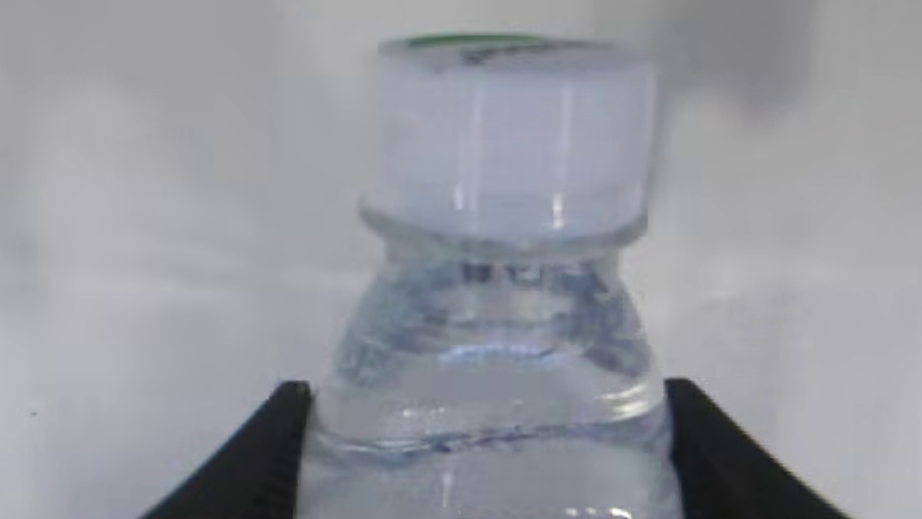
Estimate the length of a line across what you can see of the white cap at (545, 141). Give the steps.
Physical size ≈ 5.3 cm
Opposite edges: (377, 127), (652, 150)
Apparent size = √((652 − 377)² + (150 − 127)²) = 276 px
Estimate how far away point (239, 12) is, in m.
0.155
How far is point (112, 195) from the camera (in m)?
0.168
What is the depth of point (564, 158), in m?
0.145
